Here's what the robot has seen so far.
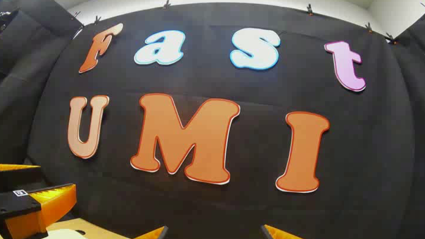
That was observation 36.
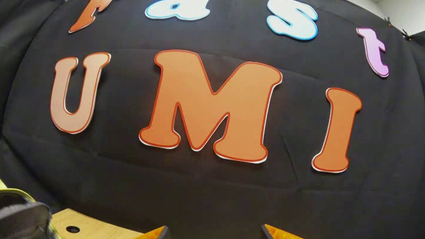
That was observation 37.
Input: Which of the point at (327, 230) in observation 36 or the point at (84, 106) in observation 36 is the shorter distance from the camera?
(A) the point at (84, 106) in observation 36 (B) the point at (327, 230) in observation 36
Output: B
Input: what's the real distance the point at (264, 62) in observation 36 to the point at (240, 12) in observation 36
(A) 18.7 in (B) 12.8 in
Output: B
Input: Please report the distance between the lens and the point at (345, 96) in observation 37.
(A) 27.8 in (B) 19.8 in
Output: B
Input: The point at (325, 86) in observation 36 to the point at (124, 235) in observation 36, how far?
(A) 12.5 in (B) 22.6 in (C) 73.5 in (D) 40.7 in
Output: D
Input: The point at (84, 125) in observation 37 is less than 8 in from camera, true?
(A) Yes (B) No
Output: B
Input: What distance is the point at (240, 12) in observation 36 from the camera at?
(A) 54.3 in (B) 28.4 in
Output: B
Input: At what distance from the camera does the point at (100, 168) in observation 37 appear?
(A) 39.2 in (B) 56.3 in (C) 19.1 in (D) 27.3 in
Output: C
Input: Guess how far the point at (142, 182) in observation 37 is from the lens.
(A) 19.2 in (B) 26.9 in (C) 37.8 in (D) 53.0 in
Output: A
